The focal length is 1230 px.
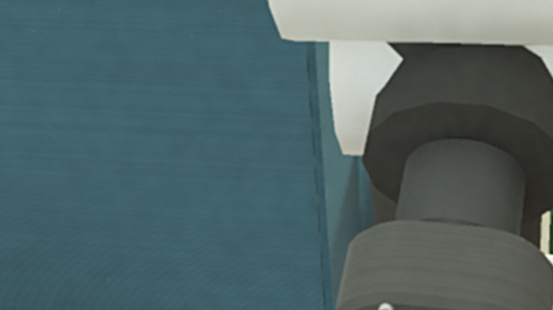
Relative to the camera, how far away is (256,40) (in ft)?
2.609

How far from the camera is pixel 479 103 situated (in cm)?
43.0

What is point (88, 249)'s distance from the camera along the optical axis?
0.912 m

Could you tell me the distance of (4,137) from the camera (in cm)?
87.9

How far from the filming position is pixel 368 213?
1032mm

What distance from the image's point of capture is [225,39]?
2.624 ft
